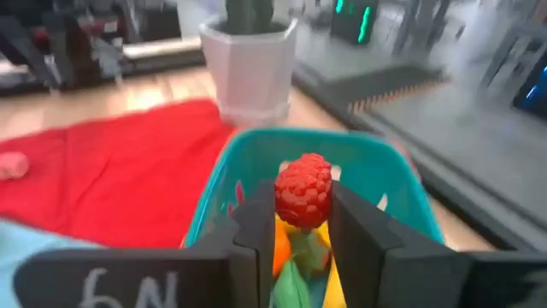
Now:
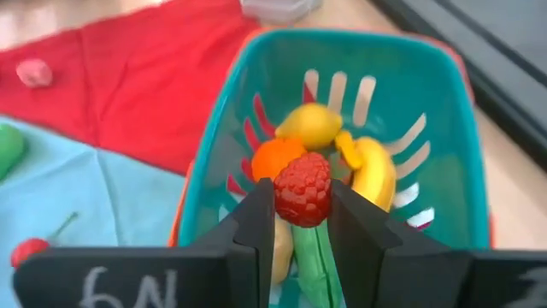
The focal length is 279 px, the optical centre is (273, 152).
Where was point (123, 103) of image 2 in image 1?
[102, 194]
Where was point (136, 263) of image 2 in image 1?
on the gripper
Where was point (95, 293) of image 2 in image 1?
on the gripper
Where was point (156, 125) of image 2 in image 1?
[135, 214]
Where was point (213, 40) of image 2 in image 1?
[195, 140]
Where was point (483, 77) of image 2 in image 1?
[425, 169]
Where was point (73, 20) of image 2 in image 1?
[60, 121]
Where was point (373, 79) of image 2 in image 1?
[339, 168]
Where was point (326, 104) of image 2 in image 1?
hidden
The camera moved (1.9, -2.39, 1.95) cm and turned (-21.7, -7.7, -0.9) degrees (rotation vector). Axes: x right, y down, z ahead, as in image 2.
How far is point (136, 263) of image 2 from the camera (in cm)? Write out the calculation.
Same point in image 1: it moves with the camera, so can't triangulate
Estimated depth ≈ 3.5 cm
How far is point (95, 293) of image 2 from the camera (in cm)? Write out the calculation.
Same point in image 1: it moves with the camera, so can't triangulate
Estimated depth ≈ 3.6 cm
